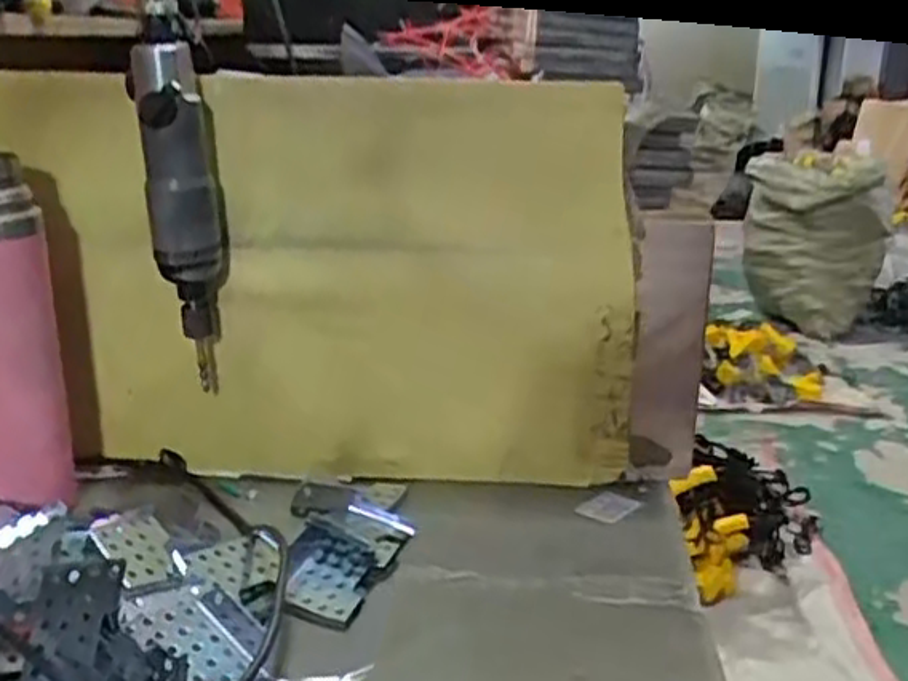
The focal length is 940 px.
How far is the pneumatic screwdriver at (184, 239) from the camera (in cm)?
57.4
